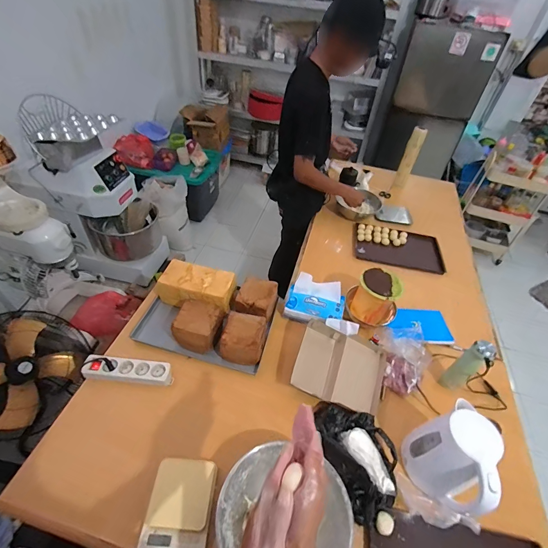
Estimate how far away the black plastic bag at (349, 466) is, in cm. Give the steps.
Opposite edges: (316, 403), (374, 526)
Real size ≈ 33.1 cm
Size in pixels = sqrt((374 - 316)^2 + (526 - 403)^2) = 136 px
Focal length ≈ 310 px
Depth = focal length * real size / size in pixels = 310 * 33.1 / 136 = 75.4 cm
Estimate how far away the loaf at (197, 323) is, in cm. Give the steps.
Opposite edges: (204, 301), (187, 349)
Real size ≈ 15.1 cm
Size in pixels = sqrt((204 - 187)^2 + (349 - 301)^2) = 51 px
Depth = focal length * real size / size in pixels = 310 * 15.1 / 51 = 91.8 cm
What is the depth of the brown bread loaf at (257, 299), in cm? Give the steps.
Opposite edges: (234, 296), (275, 309)
Real size ≈ 13.9 cm
Size in pixels = sqrt((275 - 234)^2 + (309 - 296)^2) = 43 px
Depth = focal length * real size / size in pixels = 310 * 13.9 / 43 = 100.2 cm
